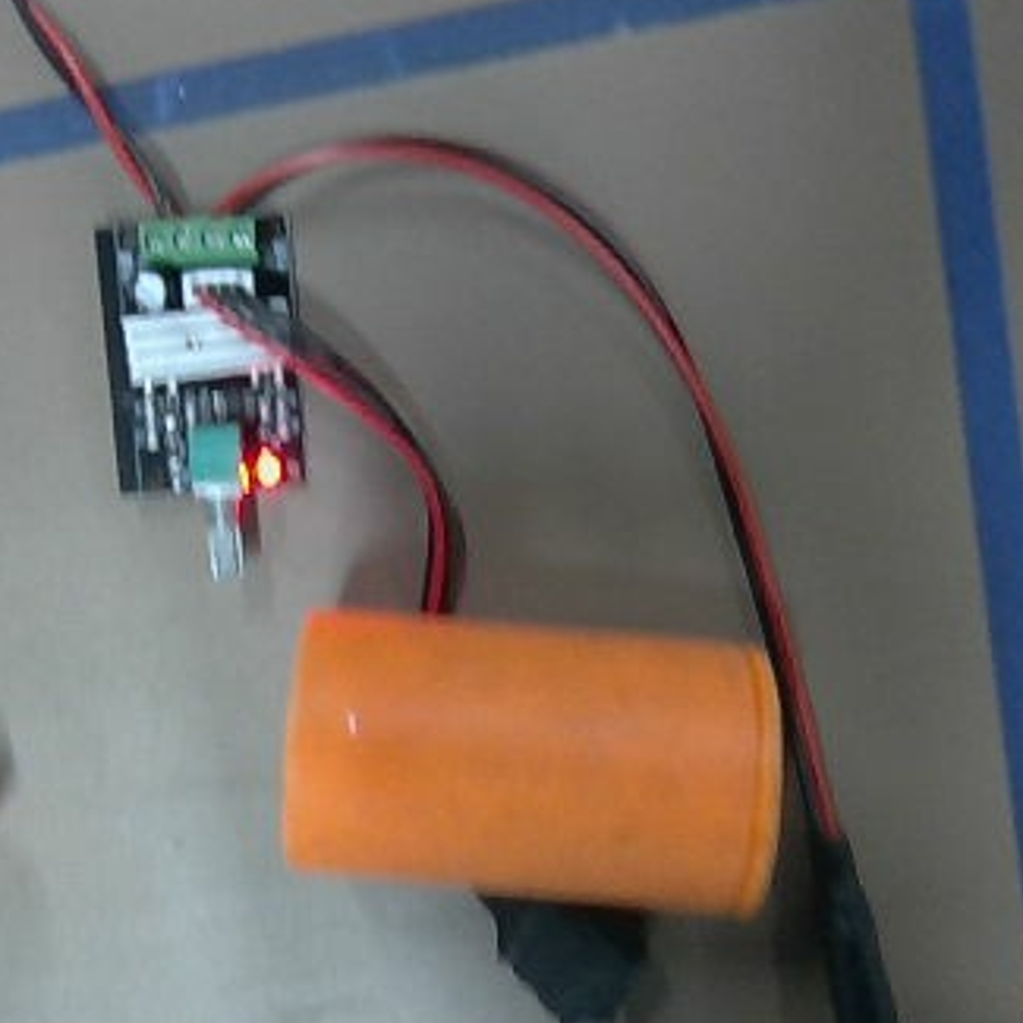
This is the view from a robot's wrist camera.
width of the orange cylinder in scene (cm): 4.6
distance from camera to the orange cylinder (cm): 24.0
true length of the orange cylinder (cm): 8.0
